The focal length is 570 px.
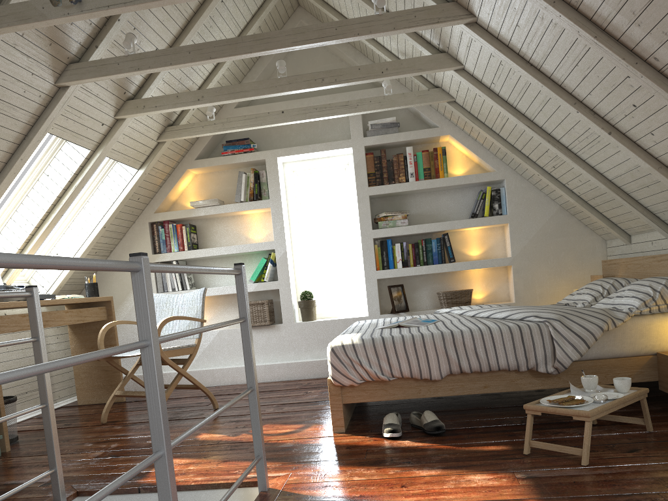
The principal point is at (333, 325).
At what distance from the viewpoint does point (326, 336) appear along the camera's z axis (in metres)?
4.61

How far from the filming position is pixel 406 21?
2685mm

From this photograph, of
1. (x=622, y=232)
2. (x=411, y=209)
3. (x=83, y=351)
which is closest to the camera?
(x=622, y=232)

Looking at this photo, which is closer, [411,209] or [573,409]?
[573,409]

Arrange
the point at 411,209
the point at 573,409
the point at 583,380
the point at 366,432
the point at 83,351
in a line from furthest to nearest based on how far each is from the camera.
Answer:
1. the point at 411,209
2. the point at 83,351
3. the point at 366,432
4. the point at 583,380
5. the point at 573,409

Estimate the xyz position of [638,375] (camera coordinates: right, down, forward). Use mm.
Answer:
(1388, 229, 2610)

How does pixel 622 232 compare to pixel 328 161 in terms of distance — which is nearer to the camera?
pixel 622 232

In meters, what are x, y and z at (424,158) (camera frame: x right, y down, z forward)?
(0.70, -1.29, 4.44)

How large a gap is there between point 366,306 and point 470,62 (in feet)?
6.91

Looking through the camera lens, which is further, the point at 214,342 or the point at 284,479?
the point at 214,342

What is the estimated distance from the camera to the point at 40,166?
3584 millimetres

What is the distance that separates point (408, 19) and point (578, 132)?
3.46 feet

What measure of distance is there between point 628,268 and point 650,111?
1.51m

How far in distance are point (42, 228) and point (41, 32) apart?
4.55 feet

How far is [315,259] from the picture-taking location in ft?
16.2

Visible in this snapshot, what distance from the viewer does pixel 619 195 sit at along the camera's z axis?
324 centimetres

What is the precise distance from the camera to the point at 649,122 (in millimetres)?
2411

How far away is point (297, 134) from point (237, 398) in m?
3.38

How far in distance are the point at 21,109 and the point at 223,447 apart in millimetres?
1961

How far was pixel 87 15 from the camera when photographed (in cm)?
228

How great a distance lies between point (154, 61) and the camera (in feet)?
9.35

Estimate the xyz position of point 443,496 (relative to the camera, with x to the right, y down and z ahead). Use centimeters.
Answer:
(36, 55, 186)

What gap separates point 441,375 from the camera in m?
2.67
